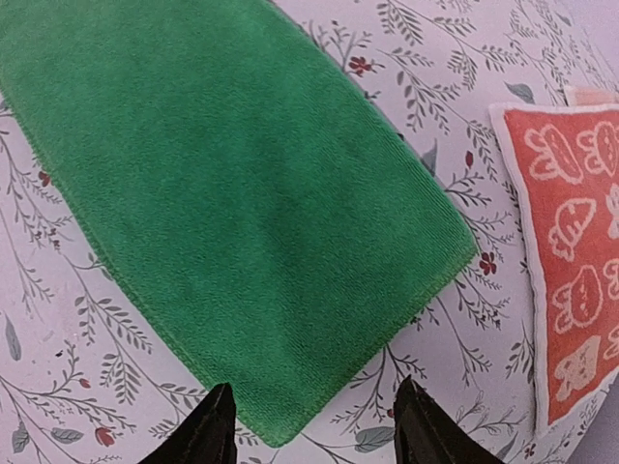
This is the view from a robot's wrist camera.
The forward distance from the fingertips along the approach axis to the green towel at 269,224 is 7.0 centimetres.
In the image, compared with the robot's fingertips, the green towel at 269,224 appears higher.
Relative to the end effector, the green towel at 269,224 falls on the left.
